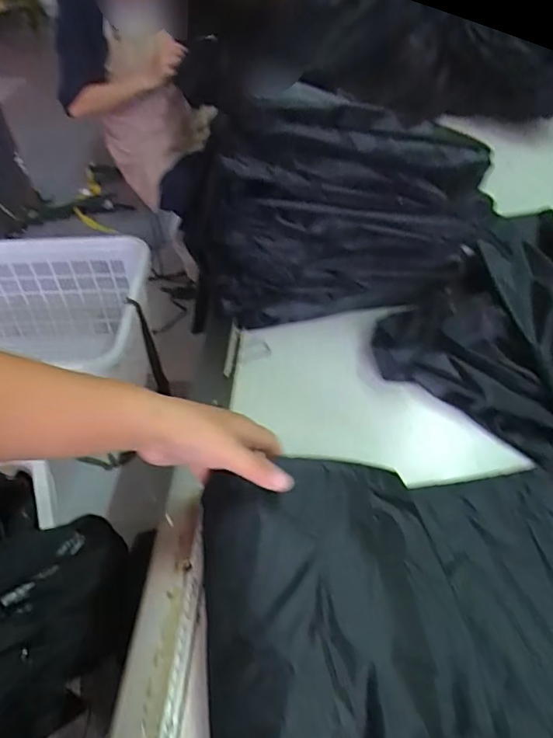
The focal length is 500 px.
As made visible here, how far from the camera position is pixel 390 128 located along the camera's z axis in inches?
20.63

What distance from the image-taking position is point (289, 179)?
0.524 meters

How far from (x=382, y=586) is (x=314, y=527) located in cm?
6.3

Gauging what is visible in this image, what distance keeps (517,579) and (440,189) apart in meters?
0.400

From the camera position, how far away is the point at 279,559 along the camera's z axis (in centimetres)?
37.0

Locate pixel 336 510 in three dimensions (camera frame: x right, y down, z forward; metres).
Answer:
(0.048, 0.112, 0.394)

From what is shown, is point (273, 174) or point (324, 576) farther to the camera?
point (273, 174)

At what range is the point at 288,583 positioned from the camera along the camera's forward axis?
1.166ft

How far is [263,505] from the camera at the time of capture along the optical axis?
0.395 meters

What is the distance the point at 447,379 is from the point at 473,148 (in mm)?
250

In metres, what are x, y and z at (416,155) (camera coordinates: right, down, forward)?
(0.150, -0.228, 0.533)

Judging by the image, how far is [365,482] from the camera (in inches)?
17.20

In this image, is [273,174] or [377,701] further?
[273,174]

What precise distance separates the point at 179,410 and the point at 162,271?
197.0 cm

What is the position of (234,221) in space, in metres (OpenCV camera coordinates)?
(-0.048, -0.169, 0.568)

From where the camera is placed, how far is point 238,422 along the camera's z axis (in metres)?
0.414

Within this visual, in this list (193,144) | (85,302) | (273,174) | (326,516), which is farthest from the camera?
(193,144)

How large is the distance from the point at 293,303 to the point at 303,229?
0.328ft

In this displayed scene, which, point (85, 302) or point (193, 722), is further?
point (85, 302)

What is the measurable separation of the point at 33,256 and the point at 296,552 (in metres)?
1.531

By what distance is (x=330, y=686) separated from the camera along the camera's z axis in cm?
31.4

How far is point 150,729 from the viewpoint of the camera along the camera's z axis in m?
0.354

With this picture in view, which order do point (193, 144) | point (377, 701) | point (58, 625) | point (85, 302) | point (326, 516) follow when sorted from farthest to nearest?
point (193, 144)
point (85, 302)
point (58, 625)
point (326, 516)
point (377, 701)
